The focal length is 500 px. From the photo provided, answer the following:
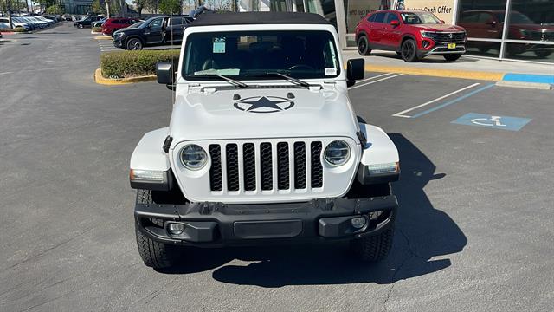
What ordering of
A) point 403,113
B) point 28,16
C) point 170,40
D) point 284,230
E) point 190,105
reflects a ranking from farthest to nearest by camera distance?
point 28,16, point 170,40, point 403,113, point 190,105, point 284,230

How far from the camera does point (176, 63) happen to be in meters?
5.13

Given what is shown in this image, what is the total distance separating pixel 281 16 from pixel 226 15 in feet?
2.13

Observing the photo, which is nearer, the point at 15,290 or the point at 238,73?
the point at 15,290

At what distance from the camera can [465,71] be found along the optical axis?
48.6 ft

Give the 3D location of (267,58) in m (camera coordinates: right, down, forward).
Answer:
(-0.10, -0.93, 4.78)

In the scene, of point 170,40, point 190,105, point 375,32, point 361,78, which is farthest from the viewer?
point 170,40

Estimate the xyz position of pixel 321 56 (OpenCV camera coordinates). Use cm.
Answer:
(43, -97, 488)

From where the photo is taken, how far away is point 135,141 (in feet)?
26.6

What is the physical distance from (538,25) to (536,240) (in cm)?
1446

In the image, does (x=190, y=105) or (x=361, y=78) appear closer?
(x=190, y=105)

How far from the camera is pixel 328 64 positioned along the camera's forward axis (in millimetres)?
4863

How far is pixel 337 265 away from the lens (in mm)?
4180

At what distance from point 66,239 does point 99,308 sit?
1.36 m

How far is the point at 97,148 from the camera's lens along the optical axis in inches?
306

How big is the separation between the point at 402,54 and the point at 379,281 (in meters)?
15.2

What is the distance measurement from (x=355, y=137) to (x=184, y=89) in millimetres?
1829

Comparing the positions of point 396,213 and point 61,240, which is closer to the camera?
point 396,213

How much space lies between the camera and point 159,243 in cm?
367

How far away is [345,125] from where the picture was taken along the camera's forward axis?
12.1ft

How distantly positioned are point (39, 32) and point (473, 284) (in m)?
51.9

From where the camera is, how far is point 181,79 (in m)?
4.75

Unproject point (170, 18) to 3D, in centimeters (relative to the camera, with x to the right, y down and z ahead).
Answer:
(-527, -677, 2469)
